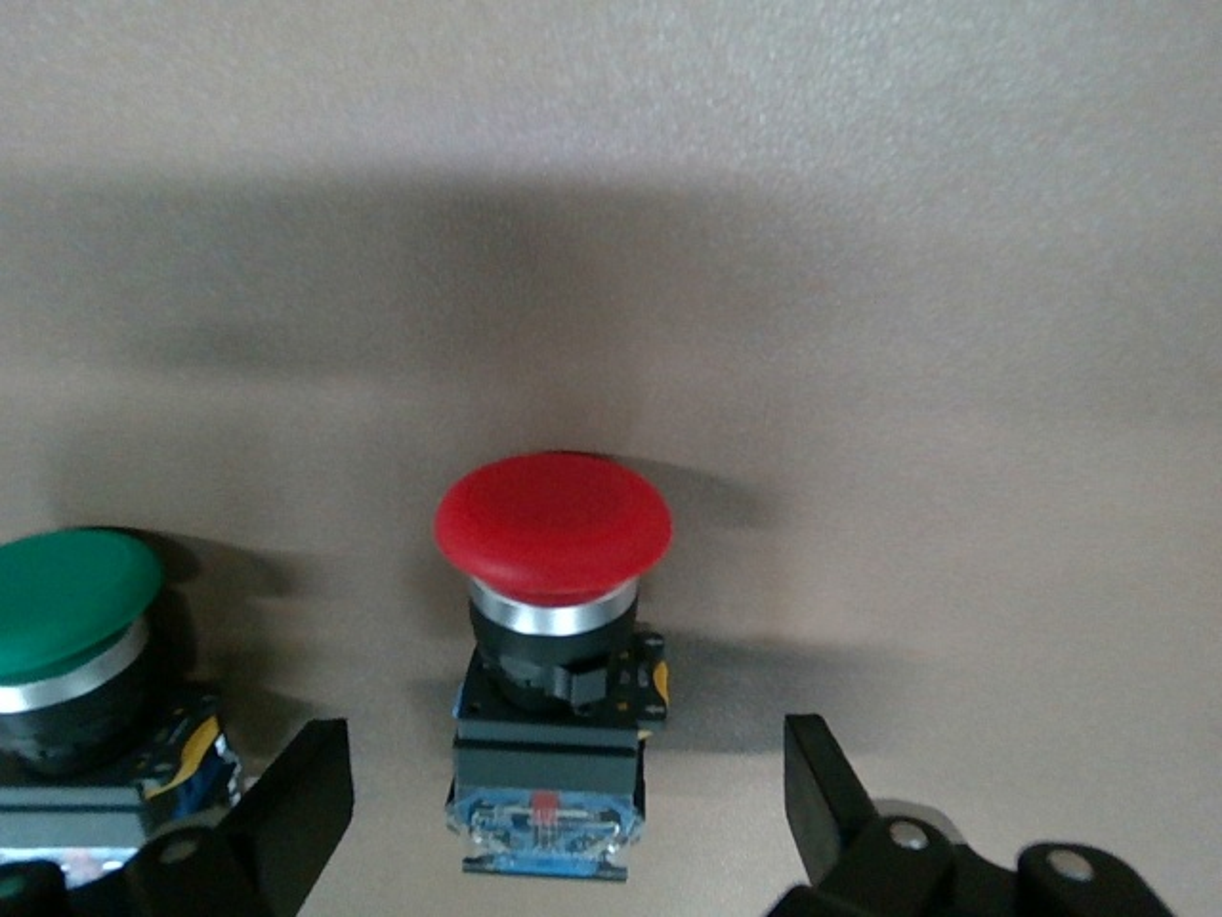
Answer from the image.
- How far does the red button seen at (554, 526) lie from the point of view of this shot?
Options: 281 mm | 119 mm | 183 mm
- 119 mm
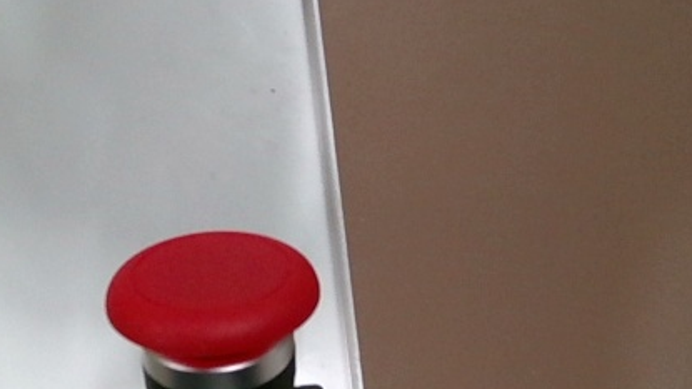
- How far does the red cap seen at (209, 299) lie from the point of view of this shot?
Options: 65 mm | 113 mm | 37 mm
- 113 mm
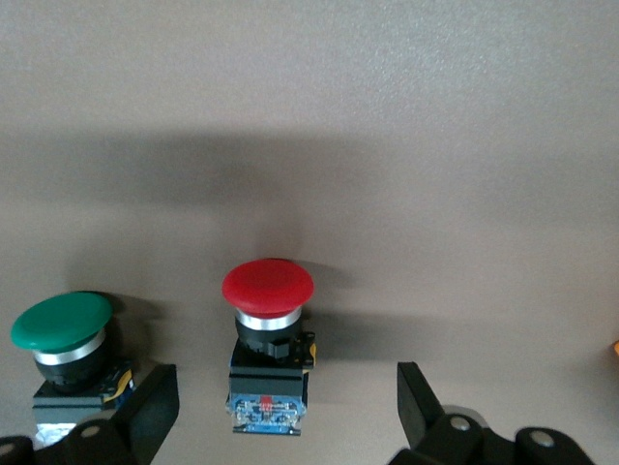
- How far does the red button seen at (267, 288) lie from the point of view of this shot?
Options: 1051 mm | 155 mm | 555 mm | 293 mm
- 155 mm
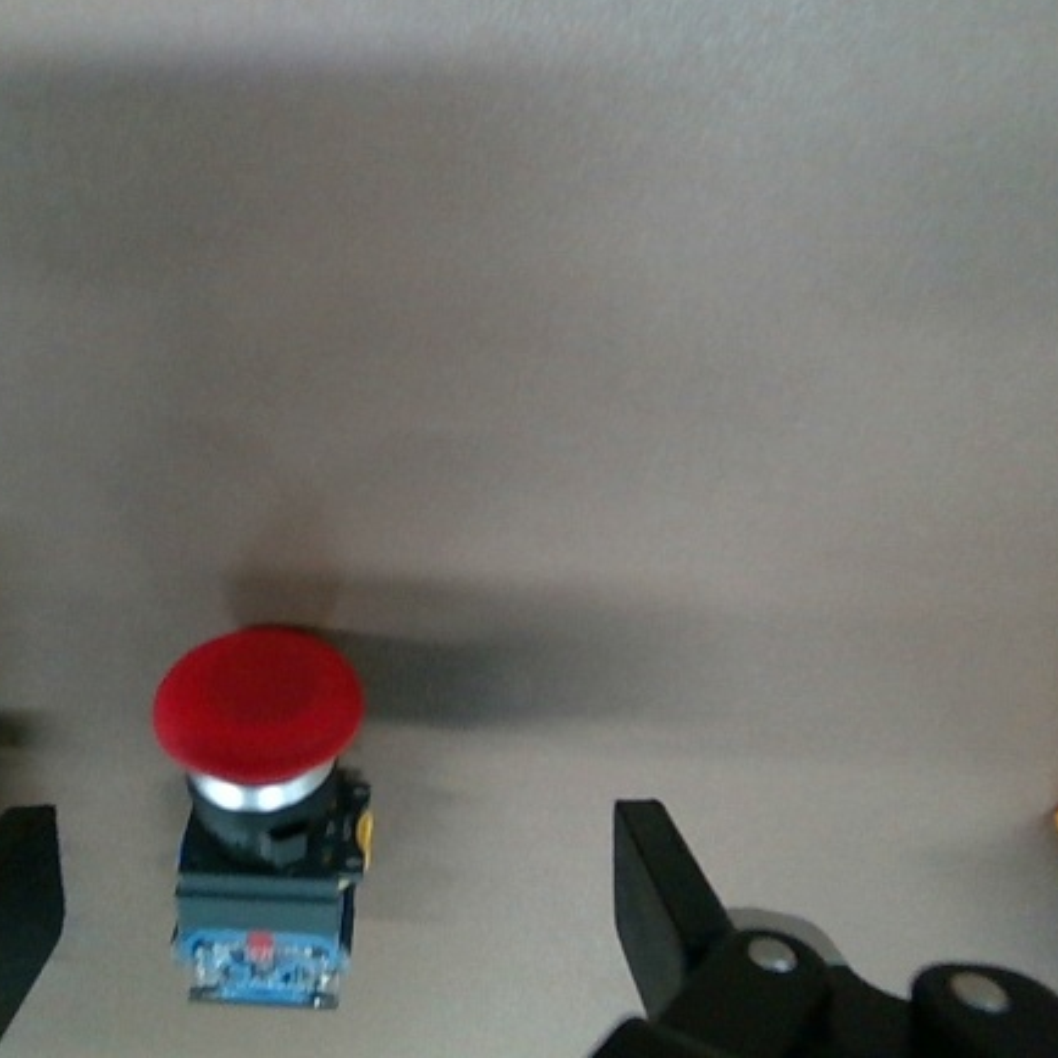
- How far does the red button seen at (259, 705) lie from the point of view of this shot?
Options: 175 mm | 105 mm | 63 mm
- 175 mm
